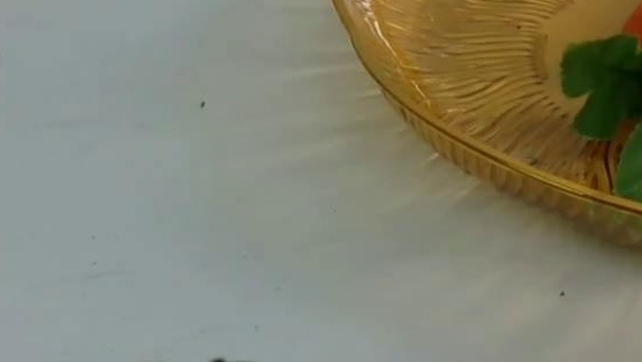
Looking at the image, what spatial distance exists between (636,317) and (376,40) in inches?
4.76

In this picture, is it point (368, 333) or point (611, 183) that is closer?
point (368, 333)

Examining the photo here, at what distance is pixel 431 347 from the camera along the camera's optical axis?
0.293 metres

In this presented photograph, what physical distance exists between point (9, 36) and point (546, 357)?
0.754 feet

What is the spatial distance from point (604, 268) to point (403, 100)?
3.00 inches

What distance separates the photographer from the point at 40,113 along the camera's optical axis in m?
0.357

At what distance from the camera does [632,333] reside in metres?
0.301

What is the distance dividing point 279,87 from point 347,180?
0.053m

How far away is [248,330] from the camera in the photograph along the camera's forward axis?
292mm

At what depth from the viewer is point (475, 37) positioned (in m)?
0.393

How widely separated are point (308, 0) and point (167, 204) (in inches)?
5.05

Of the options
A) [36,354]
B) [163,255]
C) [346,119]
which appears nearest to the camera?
[36,354]

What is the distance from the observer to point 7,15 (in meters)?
0.402

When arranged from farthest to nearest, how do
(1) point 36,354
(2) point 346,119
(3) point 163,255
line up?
(2) point 346,119 → (3) point 163,255 → (1) point 36,354

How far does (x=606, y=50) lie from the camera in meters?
0.322

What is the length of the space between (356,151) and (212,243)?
0.064 meters

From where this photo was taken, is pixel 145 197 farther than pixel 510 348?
Yes

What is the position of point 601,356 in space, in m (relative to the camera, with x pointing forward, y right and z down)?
(0.295, 0.074, 0.047)

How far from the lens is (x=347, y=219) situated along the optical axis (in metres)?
0.327

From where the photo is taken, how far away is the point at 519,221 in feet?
1.086

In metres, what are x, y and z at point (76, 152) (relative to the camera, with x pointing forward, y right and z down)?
(0.343, -0.082, -0.010)

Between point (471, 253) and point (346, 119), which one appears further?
point (346, 119)

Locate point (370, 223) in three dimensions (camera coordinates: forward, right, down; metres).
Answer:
(0.327, 0.015, 0.013)
